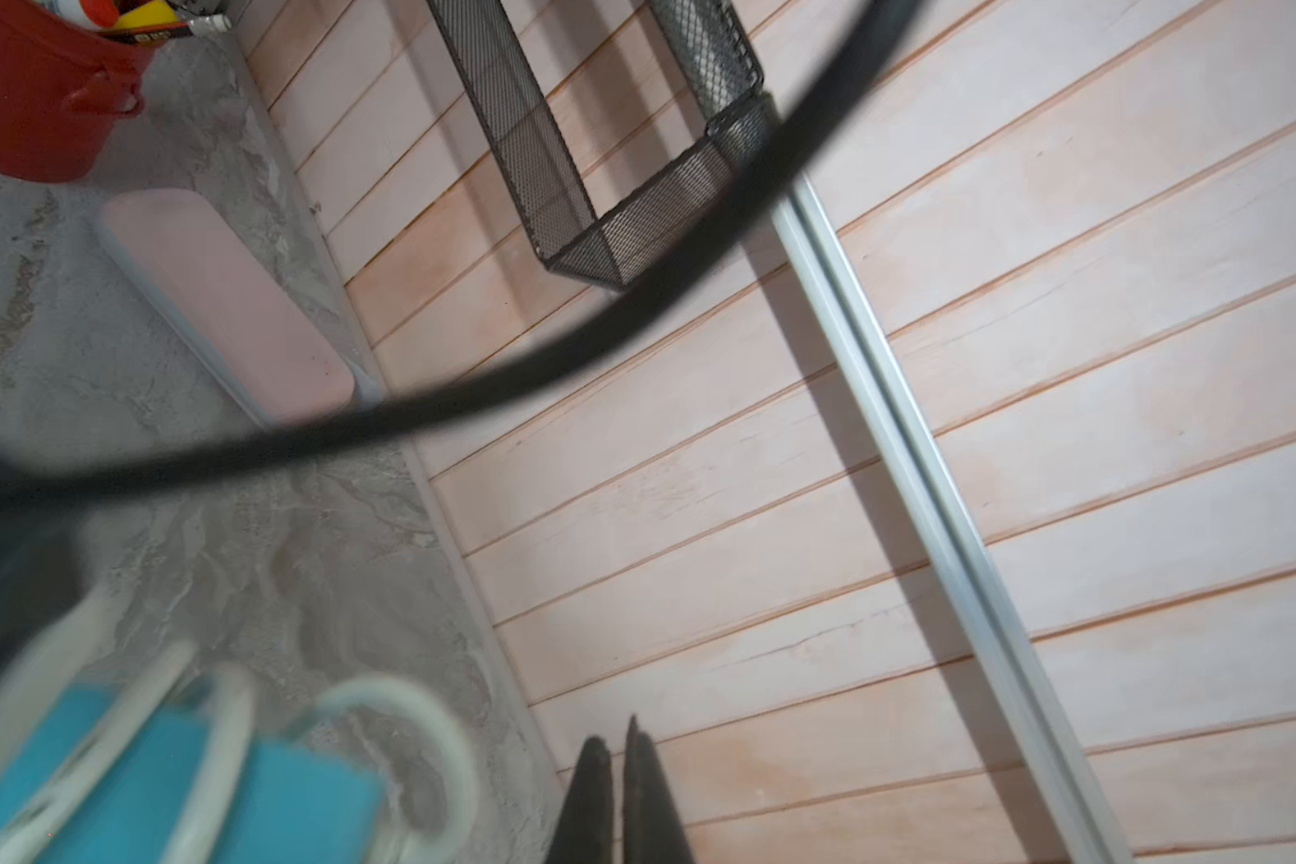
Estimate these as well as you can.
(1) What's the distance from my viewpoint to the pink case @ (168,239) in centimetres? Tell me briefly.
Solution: 35.2 cm.
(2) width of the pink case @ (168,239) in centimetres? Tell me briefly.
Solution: 7.0 cm wide.
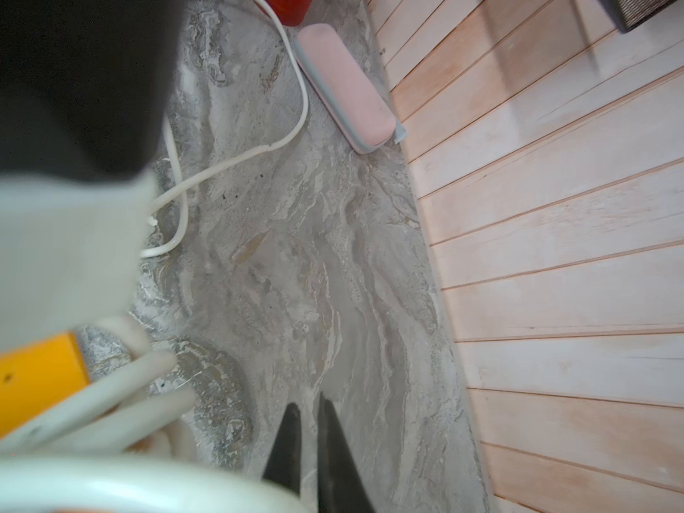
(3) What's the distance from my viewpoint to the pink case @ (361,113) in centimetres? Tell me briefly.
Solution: 39.0 cm.
